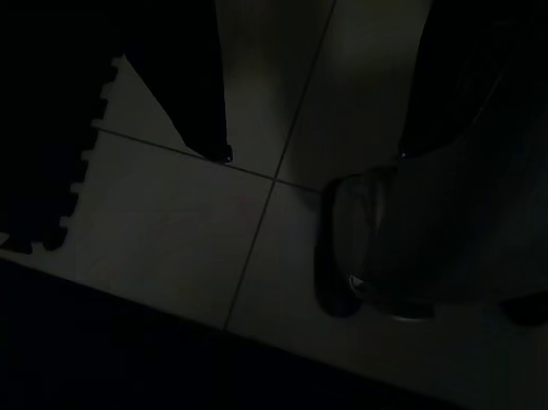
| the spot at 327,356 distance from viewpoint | 59.4 centimeters |
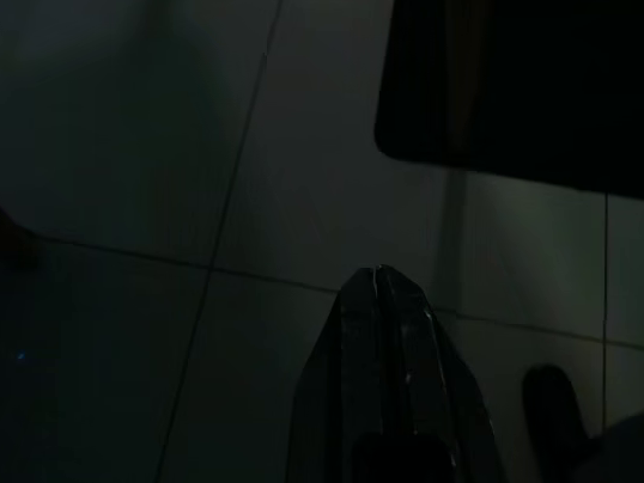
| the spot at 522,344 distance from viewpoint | 70.8 centimeters |
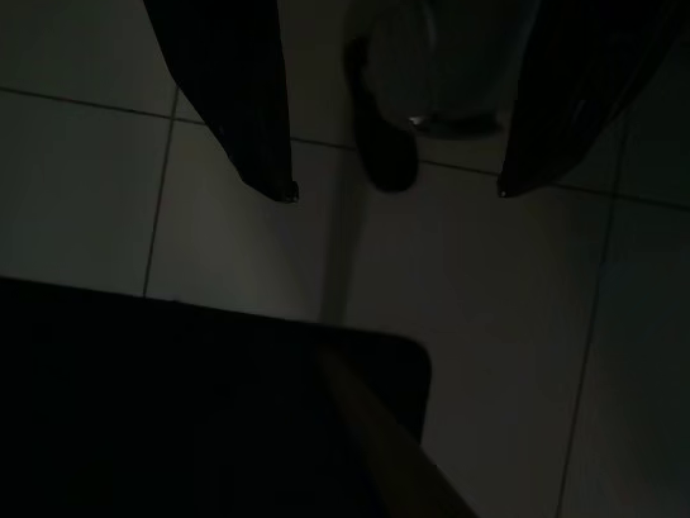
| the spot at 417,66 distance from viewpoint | 28.3 centimeters |
